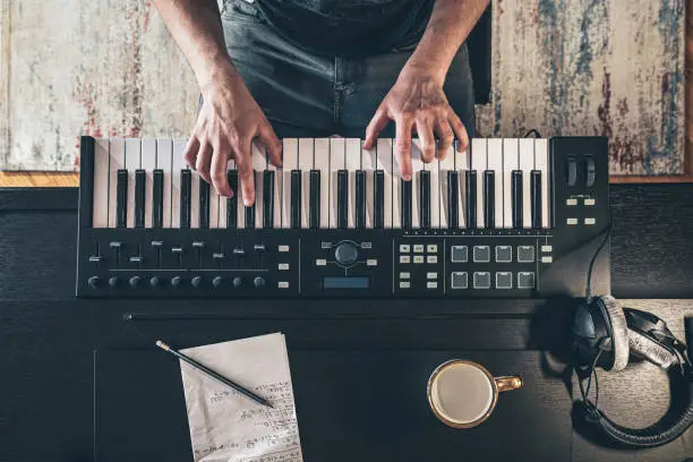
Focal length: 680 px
I need the width of the pencil. Report lengths in centimeters. Probably around 0.8 cm.
How far is the ceramic mug at (465, 392) located from the black headphones at (614, 352) (centimeters)? It's about 21.2 cm.
Give me the depth of the white key at (508, 178). Report lengths in centimeters. Its depth is about 102.4 cm.
How far does the midi keyboard extend at its longest (centimeters)? 78.4 cm.
